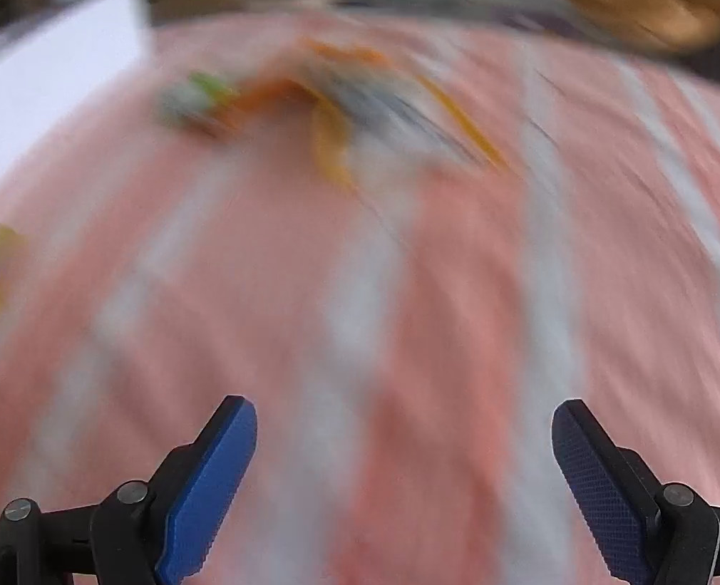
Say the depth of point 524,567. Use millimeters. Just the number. 105
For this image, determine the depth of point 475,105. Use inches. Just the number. 10.5
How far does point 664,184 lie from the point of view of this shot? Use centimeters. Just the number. 21.3
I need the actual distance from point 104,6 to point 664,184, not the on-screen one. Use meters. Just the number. 0.505
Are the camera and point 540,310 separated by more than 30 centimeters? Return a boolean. false
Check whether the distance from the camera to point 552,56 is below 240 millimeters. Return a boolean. false
